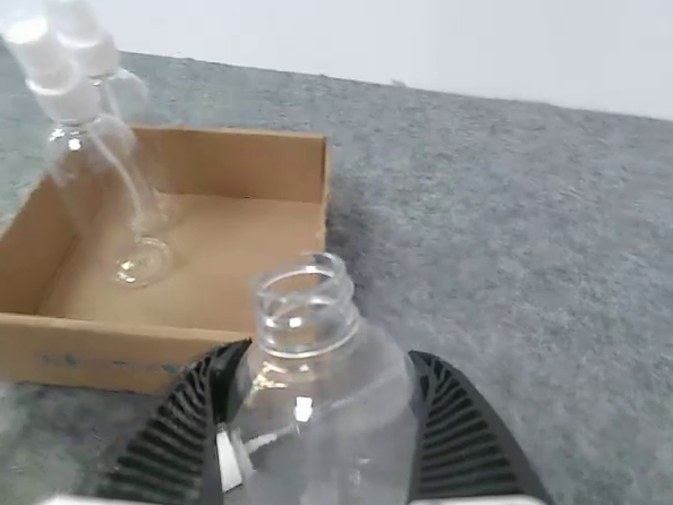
Prompt: Compute the norm of the vector from the box located at (230, 254) to pixel (480, 479). (in cm)
Response: 25.5

Prompt: which of the box located at (230, 254) and pixel (653, 135) does the camera see from farther away
Response: pixel (653, 135)

Prompt: Pixel (470, 91) is how far from pixel (110, 127)? (in cm)
Response: 33.7

Prompt: Is it pixel (16, 405) or pixel (480, 479) that's closer to the camera?
Response: pixel (480, 479)

Prompt: Distance of pixel (470, 91) from the lens? (in cm)
Response: 47.1

Prompt: what is distance of pixel (96, 386) to the camera
(in cm)
Response: 25.0

Prompt: How far does pixel (138, 49) lie from the point of view of this shot? (in cm)
Response: 50.0

Prompt: Distance of pixel (110, 127) from camera < 20 cm? Yes or no?
Response: No

